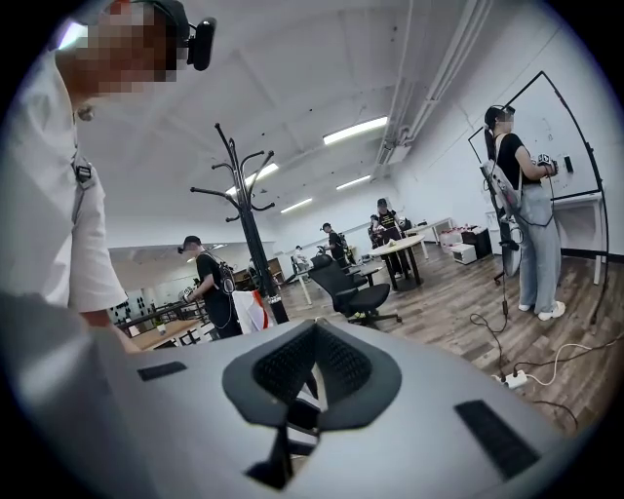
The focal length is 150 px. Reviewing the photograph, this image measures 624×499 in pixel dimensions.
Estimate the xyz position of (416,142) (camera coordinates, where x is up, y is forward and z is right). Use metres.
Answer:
(2.746, 2.856, 2.585)

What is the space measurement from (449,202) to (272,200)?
5404 mm

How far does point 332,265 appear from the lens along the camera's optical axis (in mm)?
2010

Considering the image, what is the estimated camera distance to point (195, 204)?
3289 millimetres

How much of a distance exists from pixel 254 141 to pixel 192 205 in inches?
93.20

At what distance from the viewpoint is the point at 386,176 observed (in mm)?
5062

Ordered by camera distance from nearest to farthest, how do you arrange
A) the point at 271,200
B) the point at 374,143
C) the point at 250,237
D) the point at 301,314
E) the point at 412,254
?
1. the point at 250,237
2. the point at 412,254
3. the point at 301,314
4. the point at 374,143
5. the point at 271,200

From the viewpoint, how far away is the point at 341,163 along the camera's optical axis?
4140 mm

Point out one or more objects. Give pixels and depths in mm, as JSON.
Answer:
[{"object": "black coat stand", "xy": [244, 219], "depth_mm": 560}]

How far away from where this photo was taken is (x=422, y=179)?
10.910 ft

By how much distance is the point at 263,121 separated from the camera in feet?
7.035

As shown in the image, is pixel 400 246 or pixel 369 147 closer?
pixel 400 246

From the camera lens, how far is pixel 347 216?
17.668 ft

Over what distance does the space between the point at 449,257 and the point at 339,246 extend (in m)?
2.451

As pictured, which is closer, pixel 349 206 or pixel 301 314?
pixel 301 314

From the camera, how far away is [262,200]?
4.954m

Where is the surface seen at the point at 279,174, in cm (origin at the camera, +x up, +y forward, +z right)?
(210.6, 383.5, -102.4)

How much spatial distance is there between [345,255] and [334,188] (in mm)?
3074
